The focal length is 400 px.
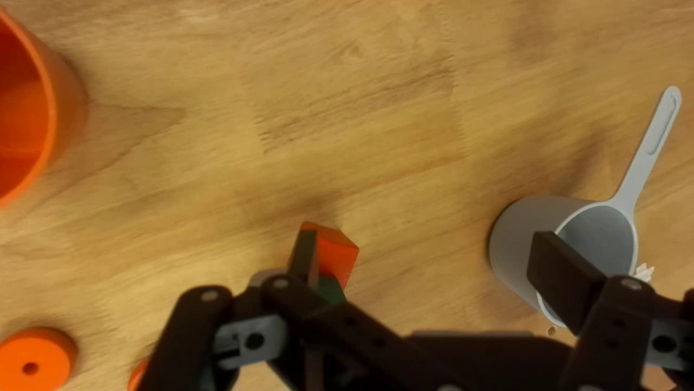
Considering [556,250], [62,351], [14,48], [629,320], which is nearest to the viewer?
[629,320]

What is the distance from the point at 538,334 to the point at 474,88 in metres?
0.220

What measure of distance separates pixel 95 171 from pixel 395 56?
18.0 centimetres

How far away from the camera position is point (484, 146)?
11.16 inches

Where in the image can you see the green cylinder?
(329, 290)

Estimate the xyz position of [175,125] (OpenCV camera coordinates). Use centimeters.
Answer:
(-9.3, -3.9, 21.2)

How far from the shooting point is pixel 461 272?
11.83 inches

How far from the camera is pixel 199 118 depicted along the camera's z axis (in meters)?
0.216

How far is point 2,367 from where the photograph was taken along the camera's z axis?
20.0cm

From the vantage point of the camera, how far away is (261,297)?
112mm

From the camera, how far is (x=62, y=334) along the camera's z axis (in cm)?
21.4

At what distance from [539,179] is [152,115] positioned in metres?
0.269

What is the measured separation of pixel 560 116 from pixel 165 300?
301 mm

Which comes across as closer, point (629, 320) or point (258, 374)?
point (629, 320)

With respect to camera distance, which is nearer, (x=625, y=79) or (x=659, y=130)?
(x=659, y=130)

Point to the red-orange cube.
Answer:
(335,256)

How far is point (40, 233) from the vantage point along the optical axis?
0.662ft

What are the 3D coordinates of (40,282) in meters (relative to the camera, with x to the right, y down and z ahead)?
(-0.160, 0.044, 0.206)

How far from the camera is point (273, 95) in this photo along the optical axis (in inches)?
8.91
